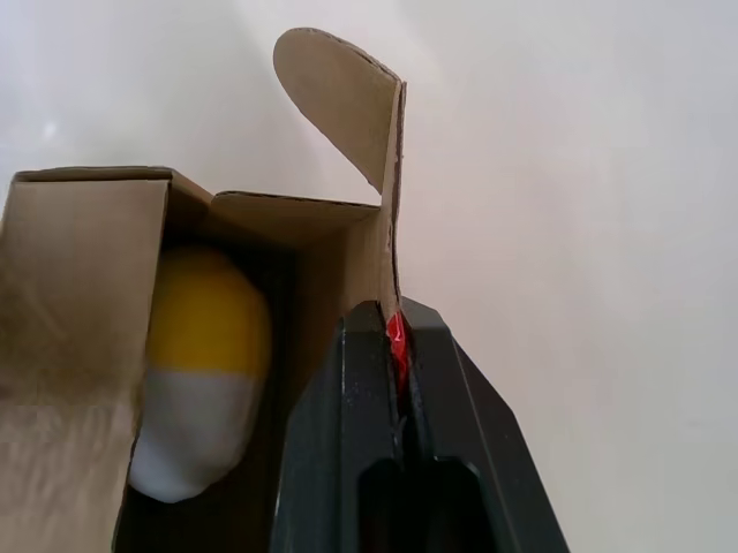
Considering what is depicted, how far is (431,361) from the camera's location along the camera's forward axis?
2.67 inches

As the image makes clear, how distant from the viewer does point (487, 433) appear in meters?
0.061

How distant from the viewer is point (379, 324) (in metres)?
0.075

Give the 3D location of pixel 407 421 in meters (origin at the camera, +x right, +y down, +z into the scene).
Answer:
(0.006, 0.021, 0.064)

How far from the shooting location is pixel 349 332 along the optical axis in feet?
0.235

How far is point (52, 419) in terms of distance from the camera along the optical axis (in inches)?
3.51

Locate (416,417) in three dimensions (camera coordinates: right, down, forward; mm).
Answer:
(7, 19, 61)

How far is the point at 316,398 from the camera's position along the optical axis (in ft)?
0.206

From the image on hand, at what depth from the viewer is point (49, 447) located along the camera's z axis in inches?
3.47

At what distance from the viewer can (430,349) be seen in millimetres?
69

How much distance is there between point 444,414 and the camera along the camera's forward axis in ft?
0.201

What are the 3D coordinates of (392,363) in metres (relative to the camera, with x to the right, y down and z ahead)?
(0.005, 0.013, 0.068)
